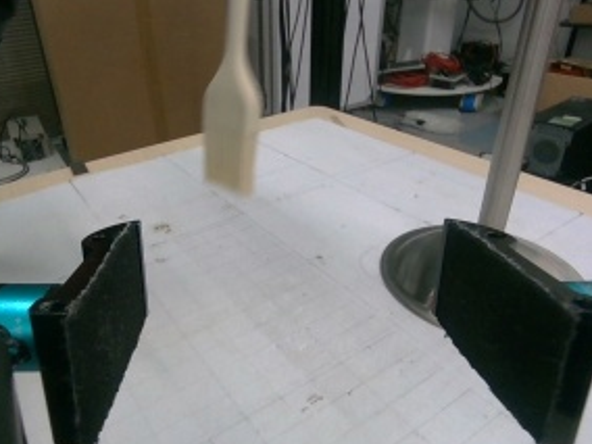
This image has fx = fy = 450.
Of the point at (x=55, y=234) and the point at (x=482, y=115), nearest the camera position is the point at (x=55, y=234).
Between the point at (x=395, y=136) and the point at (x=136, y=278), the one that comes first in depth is the point at (x=136, y=278).
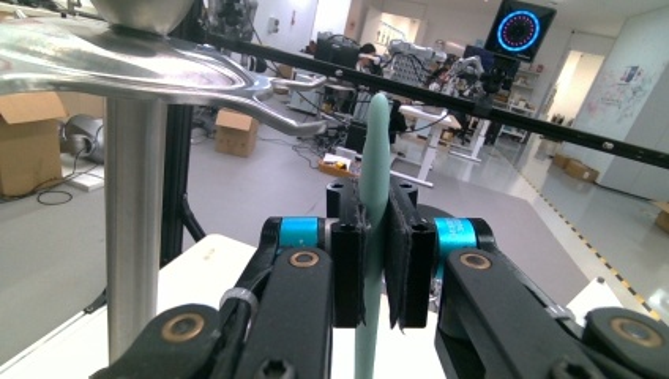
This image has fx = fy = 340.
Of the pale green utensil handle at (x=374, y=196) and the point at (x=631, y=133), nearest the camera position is the pale green utensil handle at (x=374, y=196).
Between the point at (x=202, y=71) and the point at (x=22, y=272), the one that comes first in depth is the point at (x=202, y=71).
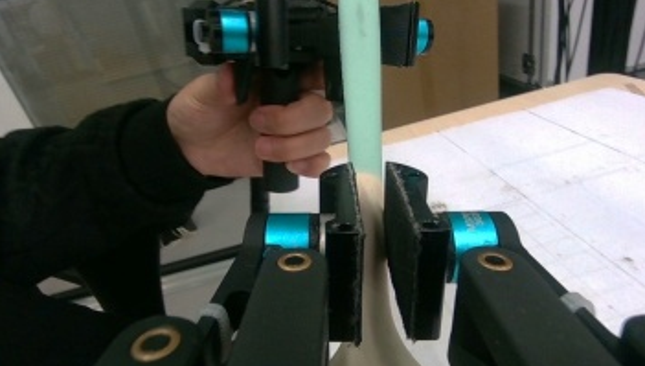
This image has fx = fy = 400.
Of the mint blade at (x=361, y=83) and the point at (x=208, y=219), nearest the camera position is the mint blade at (x=361, y=83).
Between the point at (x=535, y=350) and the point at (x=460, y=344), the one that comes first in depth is the point at (x=535, y=350).
